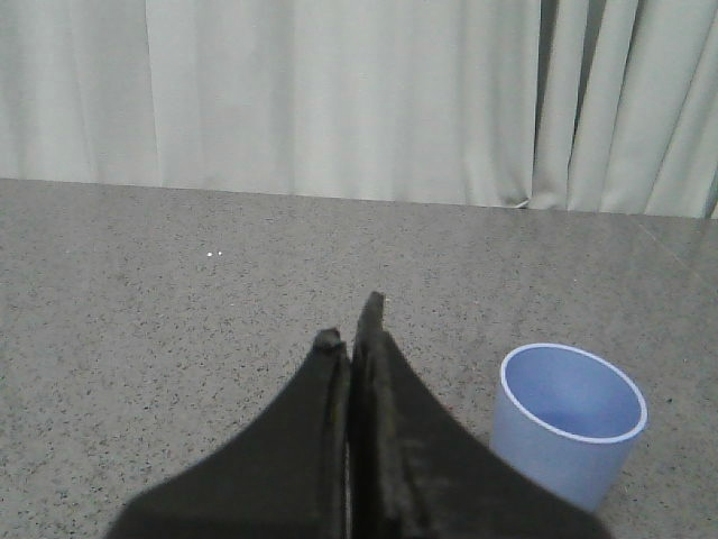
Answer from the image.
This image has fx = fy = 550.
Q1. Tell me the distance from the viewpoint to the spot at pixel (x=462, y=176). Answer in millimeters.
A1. 793 mm

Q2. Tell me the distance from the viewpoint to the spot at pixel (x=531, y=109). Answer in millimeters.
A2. 726 mm

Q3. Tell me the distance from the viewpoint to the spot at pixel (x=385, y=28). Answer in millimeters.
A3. 693 mm

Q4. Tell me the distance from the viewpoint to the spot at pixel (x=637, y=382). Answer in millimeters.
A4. 486 mm

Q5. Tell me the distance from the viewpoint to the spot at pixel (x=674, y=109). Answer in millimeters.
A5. 751 mm

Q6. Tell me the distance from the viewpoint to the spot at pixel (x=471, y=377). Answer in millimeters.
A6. 472 mm

